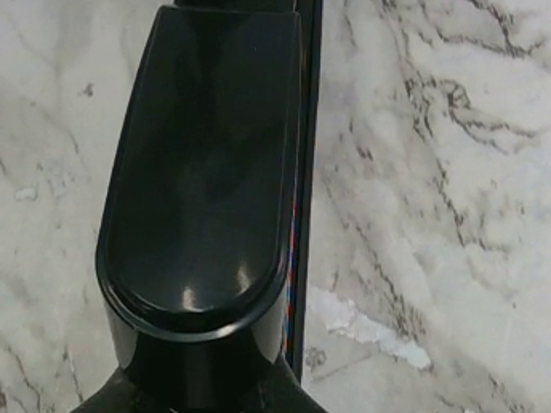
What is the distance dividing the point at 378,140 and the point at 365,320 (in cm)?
4.8

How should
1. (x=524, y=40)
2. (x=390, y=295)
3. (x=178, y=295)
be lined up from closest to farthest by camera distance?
1. (x=178, y=295)
2. (x=390, y=295)
3. (x=524, y=40)

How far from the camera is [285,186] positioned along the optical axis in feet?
0.35

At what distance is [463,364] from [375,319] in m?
0.02

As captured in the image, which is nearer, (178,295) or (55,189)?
(178,295)

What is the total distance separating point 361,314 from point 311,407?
0.239ft

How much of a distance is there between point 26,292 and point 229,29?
0.295 feet

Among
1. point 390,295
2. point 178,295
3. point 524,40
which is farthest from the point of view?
point 524,40

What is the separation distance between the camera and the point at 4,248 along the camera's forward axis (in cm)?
17.5

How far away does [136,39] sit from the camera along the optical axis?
195mm

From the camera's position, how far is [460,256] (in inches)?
6.83

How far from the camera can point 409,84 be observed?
190 mm

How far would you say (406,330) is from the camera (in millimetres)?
167

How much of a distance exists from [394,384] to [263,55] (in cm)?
8.6

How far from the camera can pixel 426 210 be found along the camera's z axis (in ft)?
0.58

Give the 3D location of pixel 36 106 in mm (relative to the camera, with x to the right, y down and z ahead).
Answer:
(-65, -27, 189)

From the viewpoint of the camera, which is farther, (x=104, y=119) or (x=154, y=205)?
(x=104, y=119)

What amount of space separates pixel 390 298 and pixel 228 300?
81mm

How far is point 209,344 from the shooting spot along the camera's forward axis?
98 millimetres

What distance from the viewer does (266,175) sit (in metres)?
0.11

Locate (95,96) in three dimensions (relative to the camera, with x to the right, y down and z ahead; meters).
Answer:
(-0.049, -0.030, 0.190)

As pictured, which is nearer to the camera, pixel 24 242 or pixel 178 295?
pixel 178 295

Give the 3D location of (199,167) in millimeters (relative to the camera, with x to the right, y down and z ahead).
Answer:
(-12, -6, 107)
